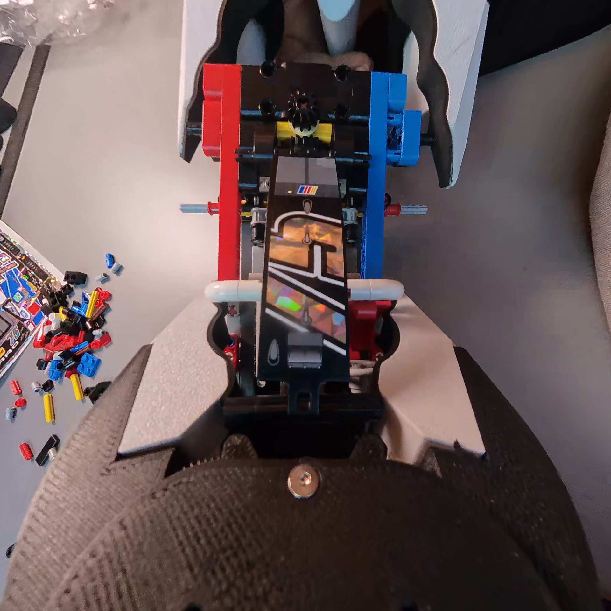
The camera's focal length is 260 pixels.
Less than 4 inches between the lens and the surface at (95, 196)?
No.
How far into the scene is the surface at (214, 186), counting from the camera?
Around 8.9 inches.
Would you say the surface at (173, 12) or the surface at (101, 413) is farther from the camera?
That would be the surface at (173, 12).
